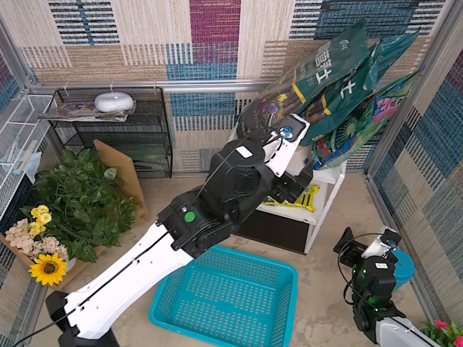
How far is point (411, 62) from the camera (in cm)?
92.7
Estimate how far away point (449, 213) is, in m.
0.863
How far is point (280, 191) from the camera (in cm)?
51.5
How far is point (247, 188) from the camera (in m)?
0.414
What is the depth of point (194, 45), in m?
0.874
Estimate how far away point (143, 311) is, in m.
0.786
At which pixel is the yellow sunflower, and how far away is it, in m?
(47, 269), 0.712 m
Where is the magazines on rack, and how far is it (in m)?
(82, 110), 0.927 m
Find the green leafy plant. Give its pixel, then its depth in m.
(77, 193), 0.838 m
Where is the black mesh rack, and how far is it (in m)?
(145, 136), 1.129 m
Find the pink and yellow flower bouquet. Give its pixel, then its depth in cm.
(27, 235), 75.6 cm
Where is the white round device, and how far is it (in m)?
(113, 101), 0.878 m
